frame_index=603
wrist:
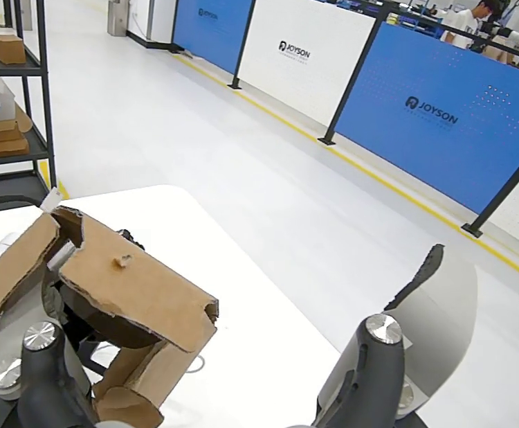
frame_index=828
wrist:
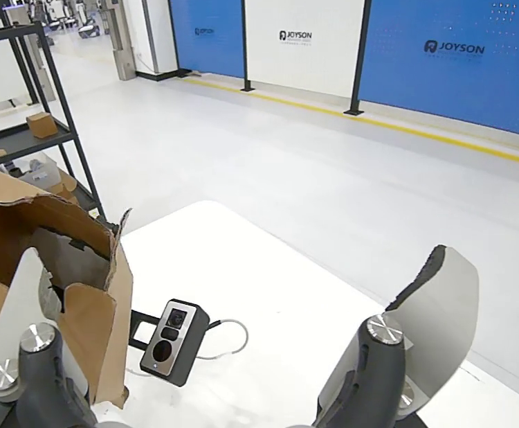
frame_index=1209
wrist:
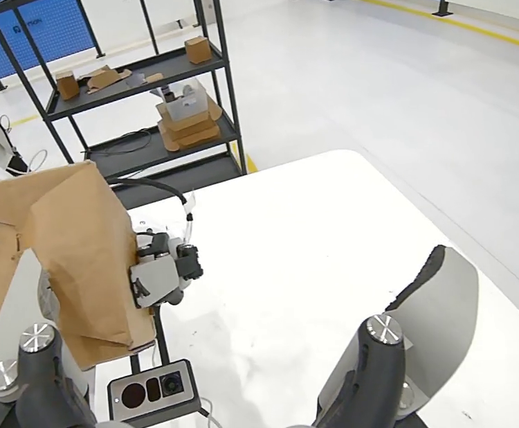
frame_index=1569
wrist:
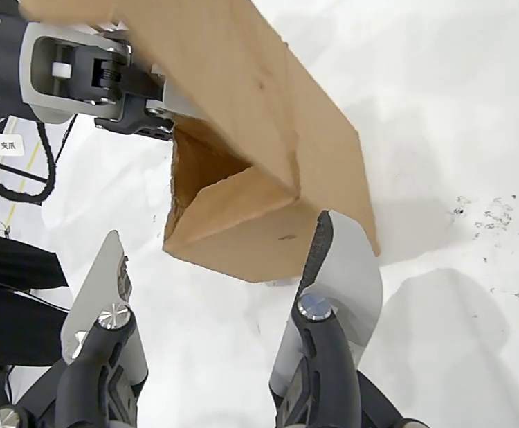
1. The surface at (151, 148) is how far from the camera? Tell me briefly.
0.36 m, roughly.
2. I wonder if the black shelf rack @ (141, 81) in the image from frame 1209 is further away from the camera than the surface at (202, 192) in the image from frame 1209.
yes
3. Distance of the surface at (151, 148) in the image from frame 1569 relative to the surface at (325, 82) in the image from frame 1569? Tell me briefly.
About 0.21 m.
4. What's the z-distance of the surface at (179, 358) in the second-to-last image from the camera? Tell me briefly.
I'd say 0.46 m.
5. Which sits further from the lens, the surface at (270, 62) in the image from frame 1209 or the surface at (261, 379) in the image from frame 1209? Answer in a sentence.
That would be the surface at (270, 62) in the image from frame 1209.
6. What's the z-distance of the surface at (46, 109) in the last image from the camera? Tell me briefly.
About 0.17 m.
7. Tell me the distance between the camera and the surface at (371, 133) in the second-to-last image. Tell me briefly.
I'd estimate 2.01 m.
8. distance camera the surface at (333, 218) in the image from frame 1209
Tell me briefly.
Maybe 0.63 m.
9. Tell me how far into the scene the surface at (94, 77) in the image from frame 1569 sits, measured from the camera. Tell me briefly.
0.15 m.
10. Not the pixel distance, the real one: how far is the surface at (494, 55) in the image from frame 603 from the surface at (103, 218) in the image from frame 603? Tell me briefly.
roughly 3.07 m
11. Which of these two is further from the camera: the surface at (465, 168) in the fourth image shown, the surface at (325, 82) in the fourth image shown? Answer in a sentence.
The farther one is the surface at (325, 82) in the fourth image shown.
